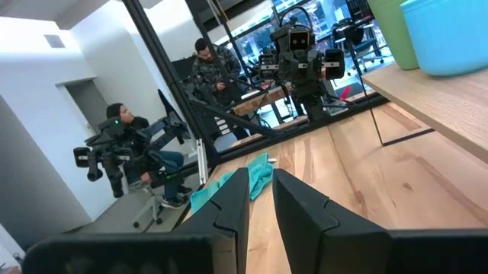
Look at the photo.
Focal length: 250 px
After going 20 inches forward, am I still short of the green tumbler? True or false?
false

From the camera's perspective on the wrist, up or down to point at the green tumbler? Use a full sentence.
In this camera frame, the fingers aim at the green tumbler once they move up.

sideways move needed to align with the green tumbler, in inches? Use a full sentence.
The left/right displacement of the green tumbler relative to the tool tip is 8.2 inches right.

